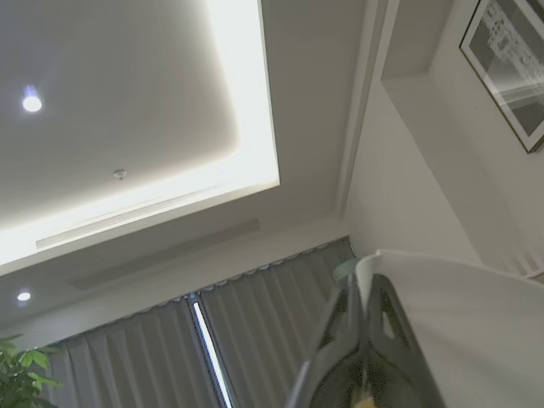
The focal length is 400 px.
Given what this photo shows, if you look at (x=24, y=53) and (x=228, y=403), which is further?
(x=228, y=403)

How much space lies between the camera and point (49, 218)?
298.2 cm

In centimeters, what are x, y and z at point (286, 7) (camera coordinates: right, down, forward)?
(7.5, -87.1, 192.2)

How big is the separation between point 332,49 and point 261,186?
1.193 m

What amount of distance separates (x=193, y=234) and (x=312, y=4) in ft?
6.683

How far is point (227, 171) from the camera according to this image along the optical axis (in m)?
3.101

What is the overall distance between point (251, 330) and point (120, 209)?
1392mm

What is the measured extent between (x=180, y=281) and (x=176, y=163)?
4.073 feet

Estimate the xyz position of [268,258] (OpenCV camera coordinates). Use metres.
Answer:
(-0.028, 0.493, 3.708)

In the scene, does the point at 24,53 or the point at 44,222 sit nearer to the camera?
the point at 24,53

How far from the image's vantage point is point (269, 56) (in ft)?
6.971

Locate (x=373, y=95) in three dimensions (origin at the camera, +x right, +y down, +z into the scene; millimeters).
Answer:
(567, -609, 2261)

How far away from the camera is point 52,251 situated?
9.858 ft

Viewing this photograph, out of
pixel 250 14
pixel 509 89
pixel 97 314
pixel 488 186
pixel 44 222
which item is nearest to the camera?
pixel 509 89

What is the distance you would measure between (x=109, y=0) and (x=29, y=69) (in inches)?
19.57

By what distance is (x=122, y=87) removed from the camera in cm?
229.1

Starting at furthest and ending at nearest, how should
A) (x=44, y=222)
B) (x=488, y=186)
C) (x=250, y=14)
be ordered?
(x=44, y=222) → (x=250, y=14) → (x=488, y=186)

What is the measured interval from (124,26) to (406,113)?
134.4 cm

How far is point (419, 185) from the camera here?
202.3 cm

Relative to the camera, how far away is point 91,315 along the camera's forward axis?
11.862ft

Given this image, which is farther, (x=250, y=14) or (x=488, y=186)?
(x=250, y=14)

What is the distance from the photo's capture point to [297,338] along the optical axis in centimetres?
337.6

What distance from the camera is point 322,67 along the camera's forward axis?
2277 mm
